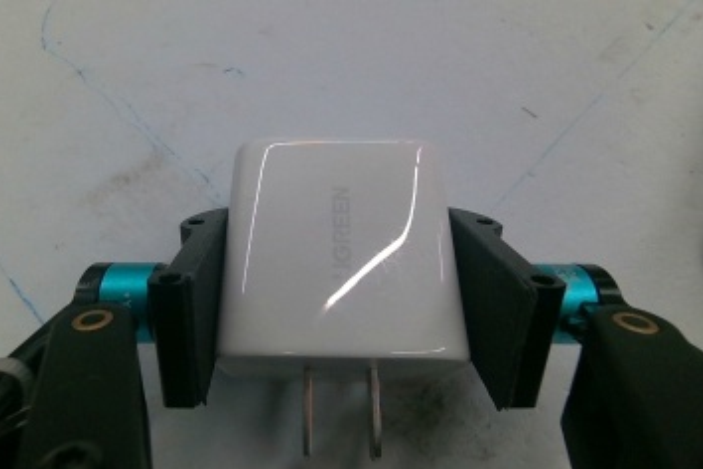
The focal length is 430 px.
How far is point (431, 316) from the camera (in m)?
0.078
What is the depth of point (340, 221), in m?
0.086
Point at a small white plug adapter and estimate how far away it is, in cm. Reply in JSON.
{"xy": [342, 299], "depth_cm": 7.9}
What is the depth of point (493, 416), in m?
0.094
